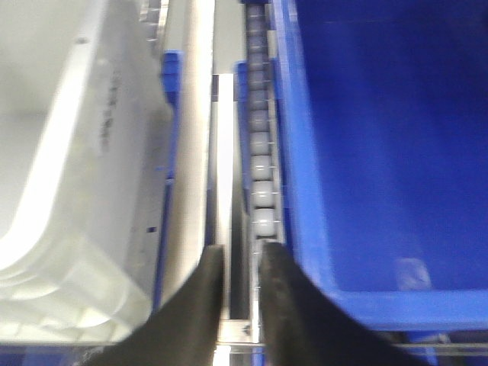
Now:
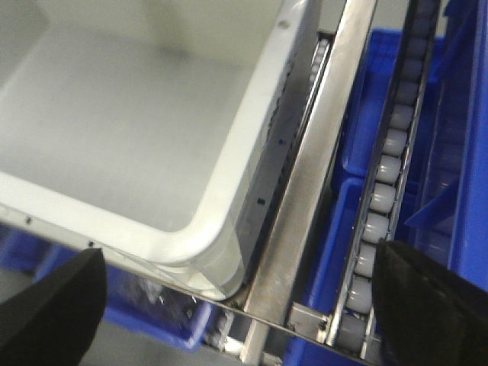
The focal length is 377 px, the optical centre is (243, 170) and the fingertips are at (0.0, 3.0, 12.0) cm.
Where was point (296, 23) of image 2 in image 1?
[93, 36]
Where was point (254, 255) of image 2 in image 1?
[156, 283]
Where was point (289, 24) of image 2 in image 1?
[88, 40]
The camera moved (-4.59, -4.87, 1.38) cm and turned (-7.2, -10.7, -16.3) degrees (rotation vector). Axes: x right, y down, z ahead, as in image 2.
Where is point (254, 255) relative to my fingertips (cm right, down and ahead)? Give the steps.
Match in image 1: (156, 283)
Lens distortion: small
Corrected for the turn = (156, 283) rotated by (7.2, 10.7, 16.3) degrees = (208, 213)
Disparity in x = 208 - 254 = -46 px
Pixels from centre = 208 - 243 = -35 px
Depth = (focal length * move right - pixels from centre * move ahead) / disparity = (377 * (-4.59) - (-35) * 1.38) / (-46) = (-1730.43 - (-48.3)) / (-46) = -1682.13 / (-46) = 36.6 cm
Right of the camera = (x - centre x) * depth / focal length = (254 - 243) * 36.6 / 377 = 1.1 cm
Down from the camera = (y - centre y) * depth / focal length = (255 - 170) * 36.6 / 377 = 8.3 cm
Offset = (right, down, depth) - fingertips = (1.1, 8.3, 36.6) - (0.0, 3.0, 12.0) = (1.1, 5.3, 24.6) cm
Would the fingertips close on that exact spot? no
